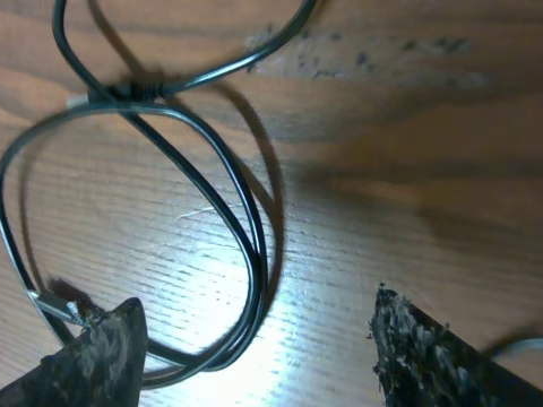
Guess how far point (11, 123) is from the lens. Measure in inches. 6.7 in
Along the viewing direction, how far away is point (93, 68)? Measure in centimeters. 15.5 cm
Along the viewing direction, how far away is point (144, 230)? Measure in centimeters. 16.1 cm
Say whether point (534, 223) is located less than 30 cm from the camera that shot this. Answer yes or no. Yes
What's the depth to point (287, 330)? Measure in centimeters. 15.0 cm
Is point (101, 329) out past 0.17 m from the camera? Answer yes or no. No
